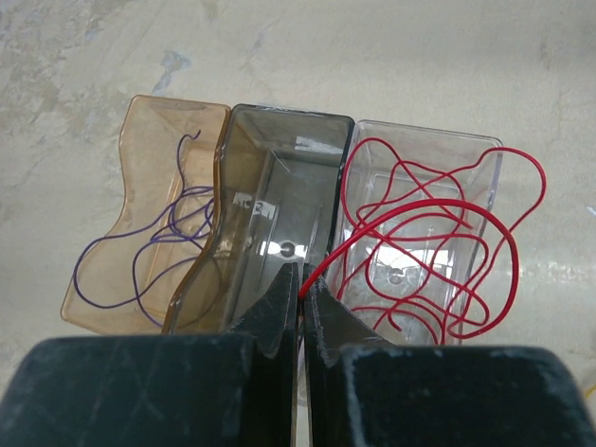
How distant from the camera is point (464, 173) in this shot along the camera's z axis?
0.257 meters

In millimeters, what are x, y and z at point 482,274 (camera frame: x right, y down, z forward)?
(121, 33, 241)

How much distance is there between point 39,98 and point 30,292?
19.6 centimetres

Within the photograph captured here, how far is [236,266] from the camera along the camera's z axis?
0.285 m

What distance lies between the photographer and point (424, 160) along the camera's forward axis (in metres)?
0.264

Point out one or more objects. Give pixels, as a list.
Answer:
- thin red wires [449,227]

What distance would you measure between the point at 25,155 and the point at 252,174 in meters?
0.255

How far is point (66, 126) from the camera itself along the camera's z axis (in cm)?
36.4

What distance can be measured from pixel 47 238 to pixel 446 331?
34.7cm

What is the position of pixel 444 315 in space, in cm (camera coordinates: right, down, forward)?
(9.6, 6.1, 24.1)

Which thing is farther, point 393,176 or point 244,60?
point 244,60

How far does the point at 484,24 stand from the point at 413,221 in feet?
0.526

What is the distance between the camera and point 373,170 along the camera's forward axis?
0.274 metres

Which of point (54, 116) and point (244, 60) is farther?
point (54, 116)

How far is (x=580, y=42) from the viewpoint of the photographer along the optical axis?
25.5cm

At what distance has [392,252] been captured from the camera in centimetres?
25.9

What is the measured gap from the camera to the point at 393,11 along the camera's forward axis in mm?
298
